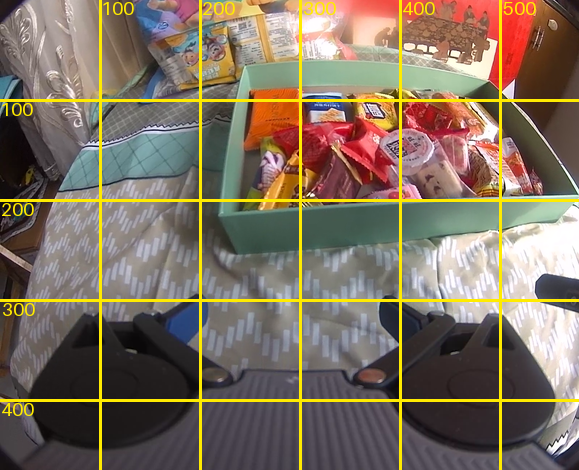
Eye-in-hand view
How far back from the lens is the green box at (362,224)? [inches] 7.5
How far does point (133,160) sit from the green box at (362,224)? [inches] 11.1
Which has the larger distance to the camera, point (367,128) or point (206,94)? point (206,94)
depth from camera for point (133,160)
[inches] 11.4
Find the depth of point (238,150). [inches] 9.7
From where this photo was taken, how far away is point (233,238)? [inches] 7.7
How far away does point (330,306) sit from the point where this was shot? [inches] 7.7
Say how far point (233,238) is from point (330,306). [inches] 3.5
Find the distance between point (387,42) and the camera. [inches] 16.0
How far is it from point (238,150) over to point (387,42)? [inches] 16.1
